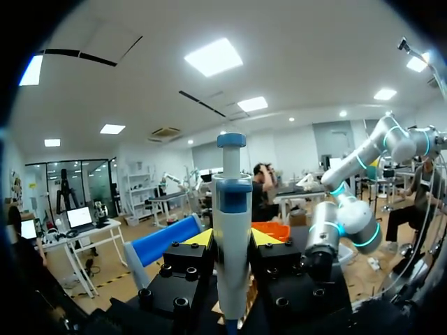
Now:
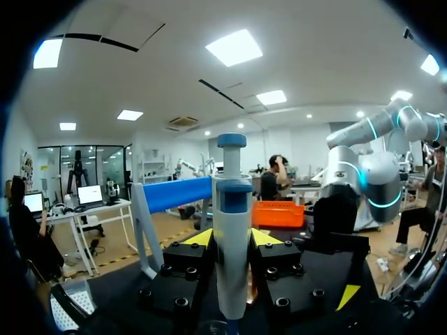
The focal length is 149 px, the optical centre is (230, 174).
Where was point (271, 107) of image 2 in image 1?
[253, 114]
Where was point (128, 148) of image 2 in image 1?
[112, 161]
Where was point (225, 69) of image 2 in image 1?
[205, 79]
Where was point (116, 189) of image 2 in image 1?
[104, 210]
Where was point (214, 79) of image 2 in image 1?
[194, 89]
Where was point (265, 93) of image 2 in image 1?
[246, 100]
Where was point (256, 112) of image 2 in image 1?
[238, 118]
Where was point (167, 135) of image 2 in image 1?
[151, 146]
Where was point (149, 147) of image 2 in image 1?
[134, 160]
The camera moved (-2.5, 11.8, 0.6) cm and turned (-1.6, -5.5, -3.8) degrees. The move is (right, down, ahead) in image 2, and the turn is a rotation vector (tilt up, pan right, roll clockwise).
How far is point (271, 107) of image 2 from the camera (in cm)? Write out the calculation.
In image 1: (253, 114)
Lens distortion: too large to triangulate
Depth ~ 364.2 cm
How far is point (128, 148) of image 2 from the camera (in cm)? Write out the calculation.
In image 1: (112, 161)
Lens distortion: too large to triangulate
Depth ~ 476.2 cm
